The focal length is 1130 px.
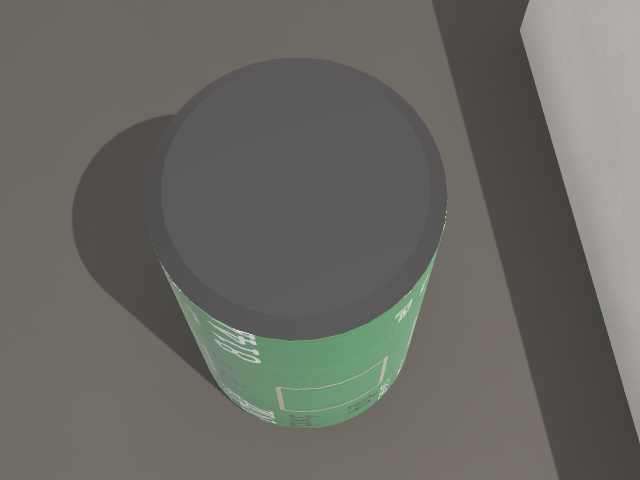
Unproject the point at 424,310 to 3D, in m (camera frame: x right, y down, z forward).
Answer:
(0.033, 0.022, 0.360)

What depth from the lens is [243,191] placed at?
0.243 m

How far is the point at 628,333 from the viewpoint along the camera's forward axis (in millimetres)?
337

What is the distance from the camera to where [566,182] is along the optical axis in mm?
371

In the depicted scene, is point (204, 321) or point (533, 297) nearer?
point (204, 321)

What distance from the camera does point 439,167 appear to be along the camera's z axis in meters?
0.248

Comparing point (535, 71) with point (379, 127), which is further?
point (535, 71)

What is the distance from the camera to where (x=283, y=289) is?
23.6 centimetres

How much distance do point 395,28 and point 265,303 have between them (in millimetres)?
184

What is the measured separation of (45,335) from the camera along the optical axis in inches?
14.11

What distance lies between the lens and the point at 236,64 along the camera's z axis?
0.389 m

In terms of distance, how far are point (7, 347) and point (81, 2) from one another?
125 mm

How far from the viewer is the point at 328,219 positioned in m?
0.241

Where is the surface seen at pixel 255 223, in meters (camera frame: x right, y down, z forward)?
(-0.014, -0.004, 0.241)

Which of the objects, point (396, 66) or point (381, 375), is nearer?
point (381, 375)

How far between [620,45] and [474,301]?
100mm

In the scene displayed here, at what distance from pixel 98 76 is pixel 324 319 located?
18.6 cm
